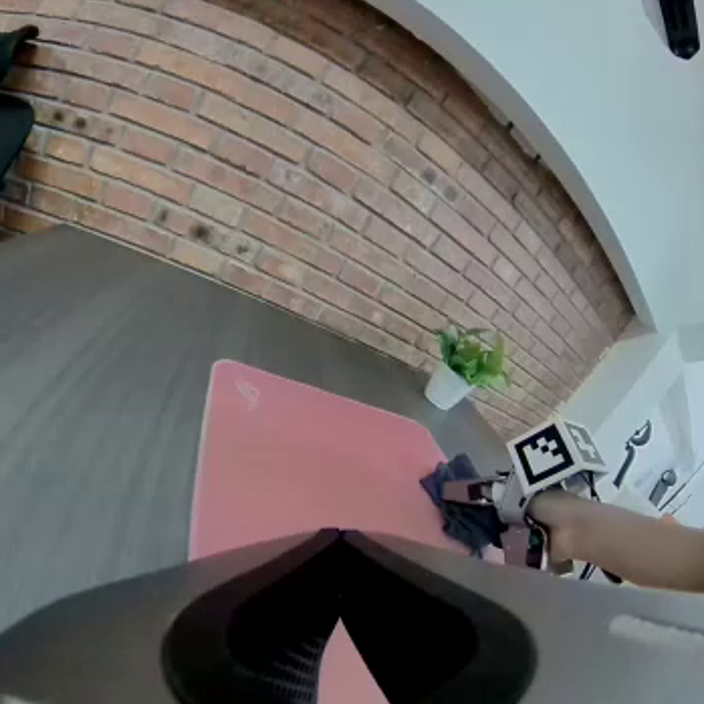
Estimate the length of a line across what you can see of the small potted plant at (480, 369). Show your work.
Physical size ≈ 16.2 cm
Edge pixels: (436, 369), (505, 369)
Size in the image = 505 − 436 = 69 px
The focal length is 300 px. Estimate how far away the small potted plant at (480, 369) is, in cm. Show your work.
Depth = focal length × physical size ÷ size in the image = 300 × 16.2 ÷ 69 = 70.4 cm
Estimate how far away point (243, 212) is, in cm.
57.6
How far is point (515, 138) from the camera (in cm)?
57.2
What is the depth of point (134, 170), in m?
0.471
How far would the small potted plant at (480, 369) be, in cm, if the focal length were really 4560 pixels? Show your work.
Depth = focal length × physical size ÷ size in the image = 4560 × 16.2 ÷ 69 = 1070.6 cm
